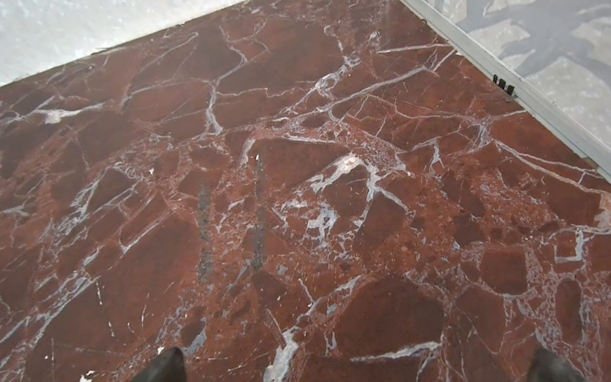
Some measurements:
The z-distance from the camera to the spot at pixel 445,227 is 9.9 inches.
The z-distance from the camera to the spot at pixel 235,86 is 15.4 inches.
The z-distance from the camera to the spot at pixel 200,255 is 11.3 inches.
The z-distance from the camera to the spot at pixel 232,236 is 11.4 inches.
